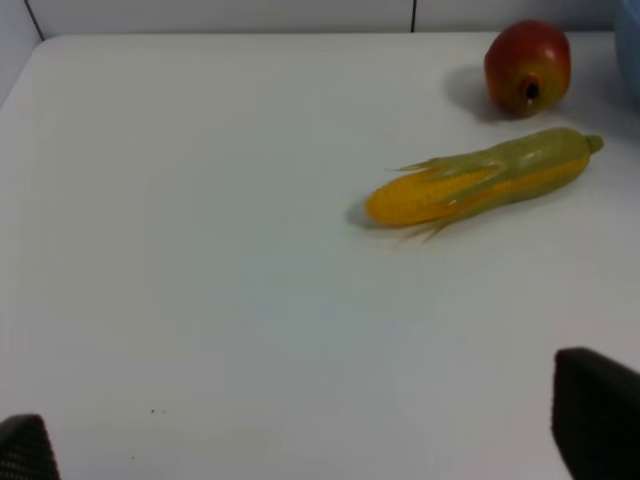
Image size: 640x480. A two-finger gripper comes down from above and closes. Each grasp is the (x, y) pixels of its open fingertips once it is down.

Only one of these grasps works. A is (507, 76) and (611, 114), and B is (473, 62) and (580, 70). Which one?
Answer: B

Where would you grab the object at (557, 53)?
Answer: [[472, 66], [583, 73]]

